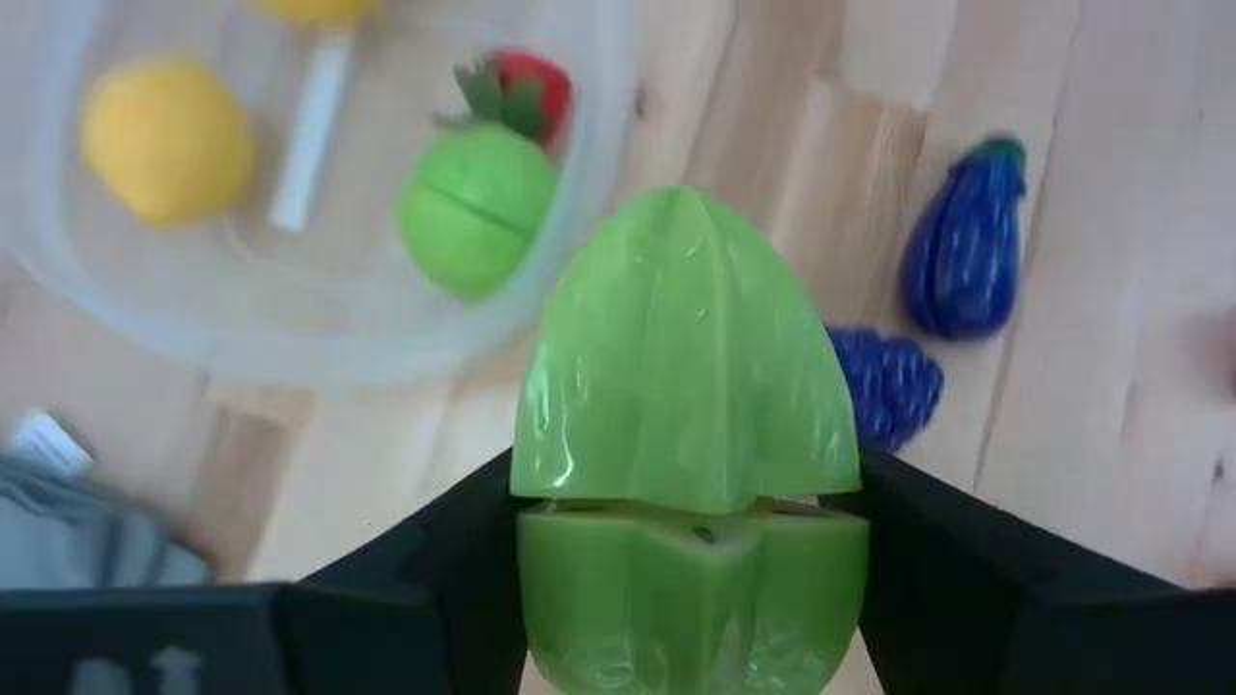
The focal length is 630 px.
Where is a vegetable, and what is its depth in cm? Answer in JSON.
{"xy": [483, 182], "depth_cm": 17.5}
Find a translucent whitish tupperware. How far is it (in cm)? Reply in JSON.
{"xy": [306, 309], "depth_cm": 21.6}
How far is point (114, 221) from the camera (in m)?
0.222
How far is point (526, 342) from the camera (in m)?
0.217
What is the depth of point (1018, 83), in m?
0.230
